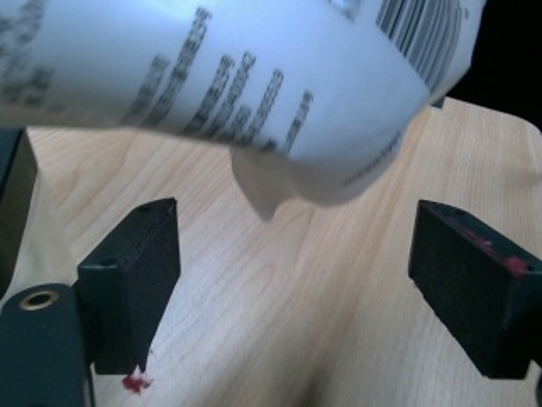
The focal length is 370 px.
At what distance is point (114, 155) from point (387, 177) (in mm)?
176

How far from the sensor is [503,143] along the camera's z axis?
300 millimetres

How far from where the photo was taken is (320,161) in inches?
3.03

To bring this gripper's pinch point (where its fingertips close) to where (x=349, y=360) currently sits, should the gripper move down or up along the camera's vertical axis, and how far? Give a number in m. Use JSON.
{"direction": "down", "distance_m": 0.055}

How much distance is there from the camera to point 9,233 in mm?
75

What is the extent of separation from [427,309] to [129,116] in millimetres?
156

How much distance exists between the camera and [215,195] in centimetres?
20.9

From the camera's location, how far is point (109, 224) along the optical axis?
0.183 m

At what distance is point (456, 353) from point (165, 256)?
12.9 cm

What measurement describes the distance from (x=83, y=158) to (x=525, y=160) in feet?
1.033

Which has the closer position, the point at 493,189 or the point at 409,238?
the point at 409,238

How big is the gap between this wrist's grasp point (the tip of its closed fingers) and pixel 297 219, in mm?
90

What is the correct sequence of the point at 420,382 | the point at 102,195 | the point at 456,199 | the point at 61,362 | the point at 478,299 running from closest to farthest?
the point at 61,362, the point at 478,299, the point at 420,382, the point at 102,195, the point at 456,199

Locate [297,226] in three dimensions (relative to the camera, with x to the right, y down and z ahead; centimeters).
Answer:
(1.4, 1.2, 19.8)

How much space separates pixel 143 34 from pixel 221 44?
0.012 metres

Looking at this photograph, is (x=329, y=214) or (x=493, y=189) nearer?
(x=329, y=214)

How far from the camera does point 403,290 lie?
17.4 cm

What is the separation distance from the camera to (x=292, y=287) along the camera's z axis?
0.167 meters

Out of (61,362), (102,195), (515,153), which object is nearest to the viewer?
(61,362)

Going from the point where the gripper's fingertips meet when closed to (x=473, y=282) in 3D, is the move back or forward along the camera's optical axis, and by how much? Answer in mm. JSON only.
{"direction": "back", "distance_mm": 35}

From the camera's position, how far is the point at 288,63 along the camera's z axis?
63 mm

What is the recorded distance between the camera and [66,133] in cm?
23.9

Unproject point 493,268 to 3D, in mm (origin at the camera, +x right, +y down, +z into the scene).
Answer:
(43, 13, 72)

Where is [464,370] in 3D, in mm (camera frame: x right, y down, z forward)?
(77, 66, 147)

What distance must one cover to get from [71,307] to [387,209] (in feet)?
0.620

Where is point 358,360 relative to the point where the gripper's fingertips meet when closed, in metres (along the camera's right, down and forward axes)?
(0.028, 0.055, 0.032)

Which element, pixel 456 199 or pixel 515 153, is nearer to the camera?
pixel 456 199
